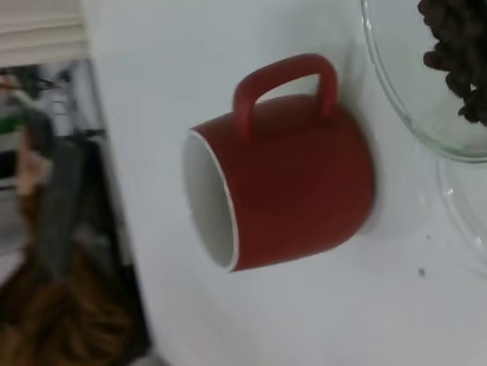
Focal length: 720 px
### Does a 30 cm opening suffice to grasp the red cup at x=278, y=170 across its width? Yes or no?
Yes.

